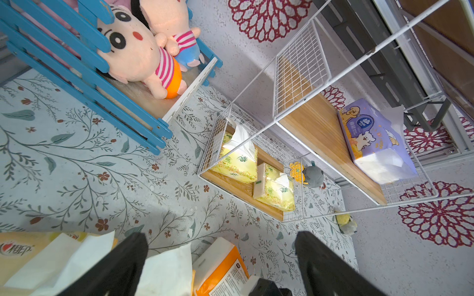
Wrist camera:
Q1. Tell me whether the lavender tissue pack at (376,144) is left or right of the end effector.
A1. right

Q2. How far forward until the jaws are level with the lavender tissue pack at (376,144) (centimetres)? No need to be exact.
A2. 19

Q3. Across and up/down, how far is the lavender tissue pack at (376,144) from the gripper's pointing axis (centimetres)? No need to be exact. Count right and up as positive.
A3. (26, -4)

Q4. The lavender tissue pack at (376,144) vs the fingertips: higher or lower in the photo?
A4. higher

